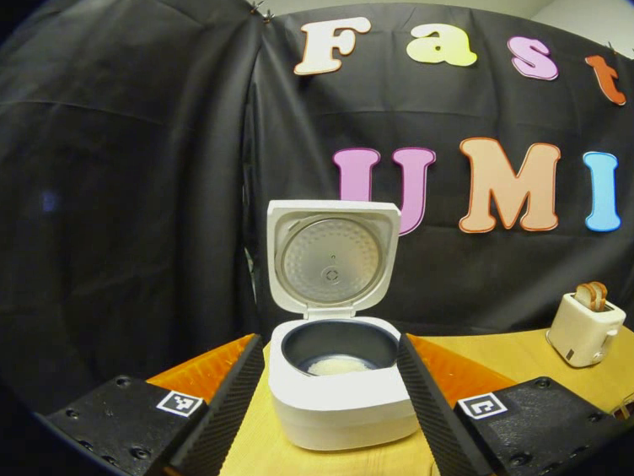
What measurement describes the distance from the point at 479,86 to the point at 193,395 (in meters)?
0.946

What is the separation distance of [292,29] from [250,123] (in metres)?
0.524

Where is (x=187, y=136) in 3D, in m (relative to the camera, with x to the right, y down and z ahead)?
(-0.343, -0.292, 0.600)

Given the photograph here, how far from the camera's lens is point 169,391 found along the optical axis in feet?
0.253

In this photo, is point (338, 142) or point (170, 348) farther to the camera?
point (338, 142)

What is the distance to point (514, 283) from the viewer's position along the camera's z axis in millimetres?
658

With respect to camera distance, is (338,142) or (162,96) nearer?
(162,96)

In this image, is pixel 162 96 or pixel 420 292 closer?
pixel 162 96

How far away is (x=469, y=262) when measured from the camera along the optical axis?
0.708m

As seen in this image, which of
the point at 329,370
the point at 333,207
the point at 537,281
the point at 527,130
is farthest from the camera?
the point at 537,281

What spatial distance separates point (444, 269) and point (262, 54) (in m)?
1.075

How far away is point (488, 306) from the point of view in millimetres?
703

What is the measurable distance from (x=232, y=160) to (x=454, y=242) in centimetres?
72.0

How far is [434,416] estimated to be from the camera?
0.072 meters

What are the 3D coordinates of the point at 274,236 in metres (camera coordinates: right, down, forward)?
(-0.073, -0.002, 0.454)

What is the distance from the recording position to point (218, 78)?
658 mm

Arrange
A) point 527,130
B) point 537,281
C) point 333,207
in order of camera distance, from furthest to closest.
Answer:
point 537,281 > point 527,130 > point 333,207

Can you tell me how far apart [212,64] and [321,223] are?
0.665m

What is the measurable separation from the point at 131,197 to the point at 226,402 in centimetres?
54.1

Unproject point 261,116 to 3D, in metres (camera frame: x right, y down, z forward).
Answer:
(-0.186, -0.445, 0.782)

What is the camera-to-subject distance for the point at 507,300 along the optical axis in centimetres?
67.3

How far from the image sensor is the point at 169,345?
0.576 m

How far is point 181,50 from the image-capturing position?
46.9 cm
